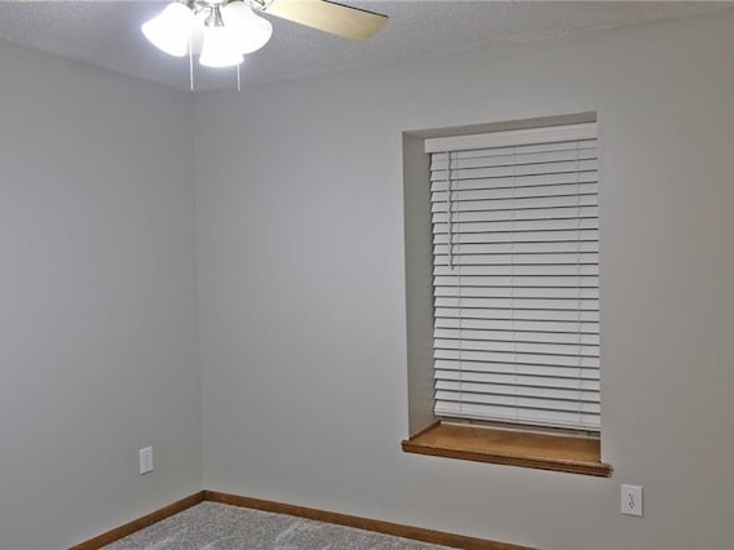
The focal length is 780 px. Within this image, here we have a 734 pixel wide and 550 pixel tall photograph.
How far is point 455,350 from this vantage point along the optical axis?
12.0 feet

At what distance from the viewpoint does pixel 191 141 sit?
397cm

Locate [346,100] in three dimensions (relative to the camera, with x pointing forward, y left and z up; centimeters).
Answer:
(357, 9, 80)

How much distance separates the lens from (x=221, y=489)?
398 centimetres

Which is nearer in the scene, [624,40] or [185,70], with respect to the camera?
[624,40]

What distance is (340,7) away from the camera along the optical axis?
7.05 ft

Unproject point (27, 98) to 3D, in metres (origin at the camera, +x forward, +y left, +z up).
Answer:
(3.10, 1.35, 0.70)

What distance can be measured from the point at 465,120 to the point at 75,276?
5.87 ft

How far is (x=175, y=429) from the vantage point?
3.86 metres

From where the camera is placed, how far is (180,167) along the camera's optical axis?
3899 mm

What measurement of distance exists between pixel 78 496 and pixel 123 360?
0.62 metres

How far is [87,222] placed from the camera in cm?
337

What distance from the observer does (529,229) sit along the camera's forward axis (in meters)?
3.50

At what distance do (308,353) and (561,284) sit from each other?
1213 mm

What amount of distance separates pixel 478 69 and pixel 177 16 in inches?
62.6

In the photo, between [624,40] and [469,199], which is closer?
[624,40]

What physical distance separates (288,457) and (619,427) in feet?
5.17

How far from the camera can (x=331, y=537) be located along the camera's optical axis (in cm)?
346

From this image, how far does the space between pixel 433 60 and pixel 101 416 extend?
7.00 ft

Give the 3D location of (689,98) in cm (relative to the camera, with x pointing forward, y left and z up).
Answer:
(288, -118, 65)
